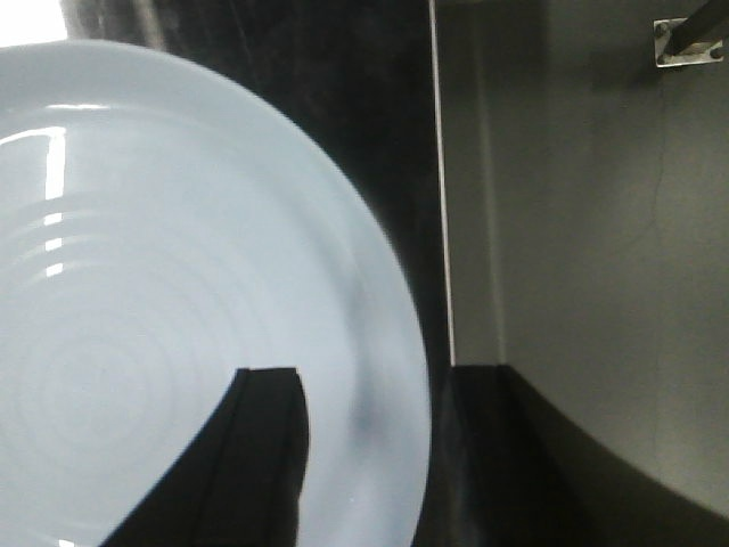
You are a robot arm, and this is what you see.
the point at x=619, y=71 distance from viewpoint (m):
0.91
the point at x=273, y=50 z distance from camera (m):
0.16
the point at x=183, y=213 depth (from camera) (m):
0.16
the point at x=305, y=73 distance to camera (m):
0.16
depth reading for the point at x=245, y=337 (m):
0.16
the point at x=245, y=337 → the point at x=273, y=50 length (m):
0.08
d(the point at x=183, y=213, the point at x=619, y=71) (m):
0.93
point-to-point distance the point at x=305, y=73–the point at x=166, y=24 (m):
0.04
